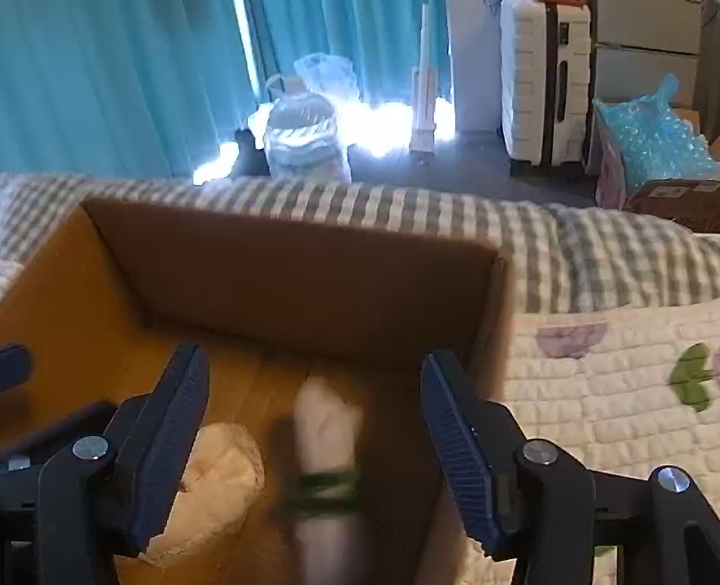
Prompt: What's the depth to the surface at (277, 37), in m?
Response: 1.913 metres

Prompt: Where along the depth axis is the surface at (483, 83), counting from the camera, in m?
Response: 1.802 metres

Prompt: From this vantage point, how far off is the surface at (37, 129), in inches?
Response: 40.3 inches

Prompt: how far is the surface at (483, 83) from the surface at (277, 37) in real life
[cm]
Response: 93.7 centimetres

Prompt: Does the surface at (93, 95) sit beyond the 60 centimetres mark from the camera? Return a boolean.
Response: true

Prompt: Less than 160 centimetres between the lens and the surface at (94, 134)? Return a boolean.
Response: true

